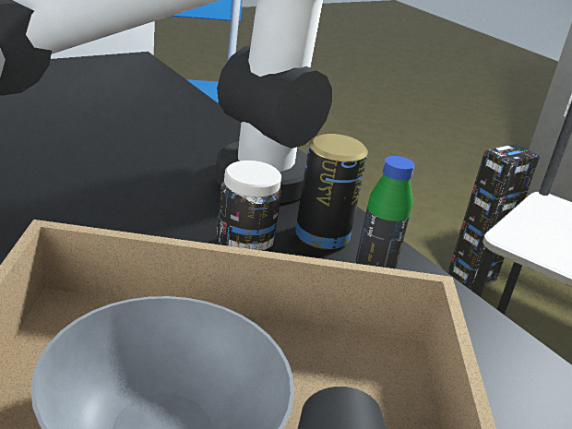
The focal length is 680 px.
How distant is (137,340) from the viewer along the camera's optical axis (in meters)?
0.575

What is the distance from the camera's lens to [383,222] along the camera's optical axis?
0.713m

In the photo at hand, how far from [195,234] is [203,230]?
15 mm

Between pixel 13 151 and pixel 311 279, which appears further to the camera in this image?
pixel 13 151

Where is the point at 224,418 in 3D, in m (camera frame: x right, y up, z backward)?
(-0.049, -0.164, -0.546)

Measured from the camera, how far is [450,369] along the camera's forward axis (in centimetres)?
57.8

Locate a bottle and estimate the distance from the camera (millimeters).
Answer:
[387, 215], 708 millimeters

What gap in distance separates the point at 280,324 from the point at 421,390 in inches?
5.68

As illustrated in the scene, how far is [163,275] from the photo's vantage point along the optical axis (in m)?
0.651

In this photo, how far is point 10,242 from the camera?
731 millimetres

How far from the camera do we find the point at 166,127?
1.046 meters

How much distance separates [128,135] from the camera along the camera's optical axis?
39.59 inches

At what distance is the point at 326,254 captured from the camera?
31.25 inches

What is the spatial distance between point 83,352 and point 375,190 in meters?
0.337

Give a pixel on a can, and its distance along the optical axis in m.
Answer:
(330, 191), 0.758 m

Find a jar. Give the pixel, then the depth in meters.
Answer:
[249, 206], 0.714 meters

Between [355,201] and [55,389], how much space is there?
0.401 m

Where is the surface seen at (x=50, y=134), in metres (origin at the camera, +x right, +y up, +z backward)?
(-0.343, 0.117, -0.975)

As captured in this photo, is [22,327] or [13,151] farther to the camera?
[13,151]
